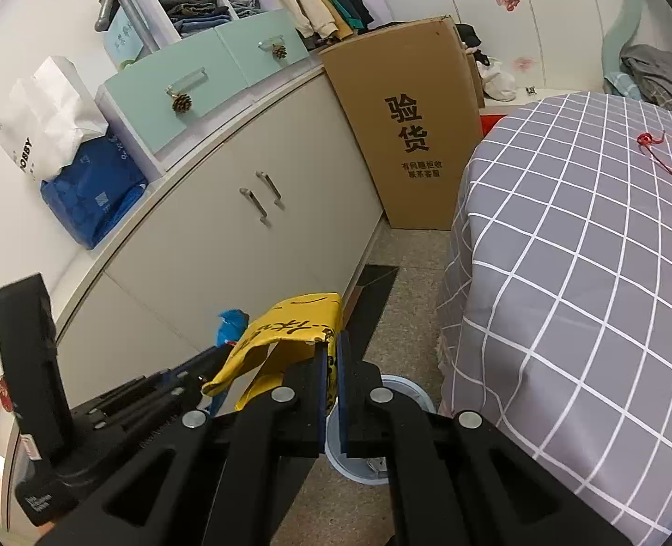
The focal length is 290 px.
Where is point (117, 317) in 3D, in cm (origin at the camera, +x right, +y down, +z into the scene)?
(-39.6, 8.3, 40.1)

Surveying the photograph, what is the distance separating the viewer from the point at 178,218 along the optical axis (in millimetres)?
497

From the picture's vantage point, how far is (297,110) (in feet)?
2.405

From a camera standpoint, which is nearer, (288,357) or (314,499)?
(288,357)

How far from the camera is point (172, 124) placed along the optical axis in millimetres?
531

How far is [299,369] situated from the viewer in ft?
0.312

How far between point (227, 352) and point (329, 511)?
78.0 centimetres

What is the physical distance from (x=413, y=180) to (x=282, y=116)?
0.556m

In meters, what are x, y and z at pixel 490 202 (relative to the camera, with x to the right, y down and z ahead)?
(0.117, -0.053, 0.189)

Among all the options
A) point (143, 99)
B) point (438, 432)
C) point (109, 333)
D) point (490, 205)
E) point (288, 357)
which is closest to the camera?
point (438, 432)

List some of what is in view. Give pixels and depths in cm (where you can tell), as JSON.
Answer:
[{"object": "yellow paper bag", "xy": [293, 334], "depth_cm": 11.5}, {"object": "bin", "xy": [399, 389]}, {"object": "red string", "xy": [653, 154]}, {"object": "blue wrapper", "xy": [230, 326], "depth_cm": 19.0}, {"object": "grey checked cloth", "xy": [584, 260]}]

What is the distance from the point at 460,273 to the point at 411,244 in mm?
915

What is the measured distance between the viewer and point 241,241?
639 mm

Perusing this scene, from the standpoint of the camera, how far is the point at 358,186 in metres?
1.056

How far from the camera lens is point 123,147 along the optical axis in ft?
1.631

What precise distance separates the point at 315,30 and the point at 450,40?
0.524m

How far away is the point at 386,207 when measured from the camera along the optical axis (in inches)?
46.93

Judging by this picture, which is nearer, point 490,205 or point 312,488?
point 490,205
